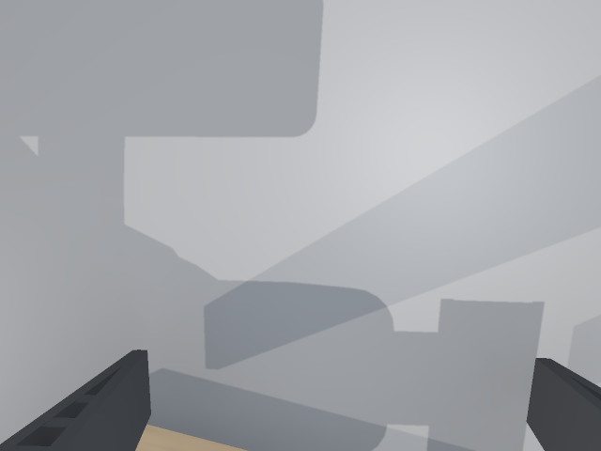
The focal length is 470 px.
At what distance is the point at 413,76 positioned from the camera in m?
0.10

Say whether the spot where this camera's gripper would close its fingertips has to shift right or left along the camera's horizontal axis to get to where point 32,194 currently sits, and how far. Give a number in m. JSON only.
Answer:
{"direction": "left", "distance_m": 0.071}

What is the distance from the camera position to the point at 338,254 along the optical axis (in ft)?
0.36

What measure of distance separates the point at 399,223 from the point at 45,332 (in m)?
0.09

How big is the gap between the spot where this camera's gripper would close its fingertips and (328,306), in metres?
0.02

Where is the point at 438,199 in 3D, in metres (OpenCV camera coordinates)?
(0.031, -0.006, 0.105)

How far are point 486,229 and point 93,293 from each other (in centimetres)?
9.4

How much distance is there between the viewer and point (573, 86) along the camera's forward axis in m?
0.10

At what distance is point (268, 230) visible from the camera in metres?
0.11

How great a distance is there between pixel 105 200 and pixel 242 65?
44mm

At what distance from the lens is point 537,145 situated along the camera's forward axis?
102mm

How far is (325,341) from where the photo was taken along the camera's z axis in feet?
0.37

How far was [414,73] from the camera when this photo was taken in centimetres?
9.9

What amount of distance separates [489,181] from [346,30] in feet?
0.15

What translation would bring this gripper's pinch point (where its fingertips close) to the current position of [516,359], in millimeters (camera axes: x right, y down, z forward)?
(43, -5, 5)

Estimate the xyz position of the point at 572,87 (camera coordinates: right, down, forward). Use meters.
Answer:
(0.057, -0.029, 0.099)

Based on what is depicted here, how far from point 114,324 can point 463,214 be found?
0.09 m

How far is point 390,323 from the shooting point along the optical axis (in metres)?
0.11

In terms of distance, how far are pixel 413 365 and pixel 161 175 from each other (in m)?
0.07

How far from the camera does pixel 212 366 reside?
116mm

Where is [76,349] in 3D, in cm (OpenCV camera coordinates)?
(-5.6, 3.1, 11.6)
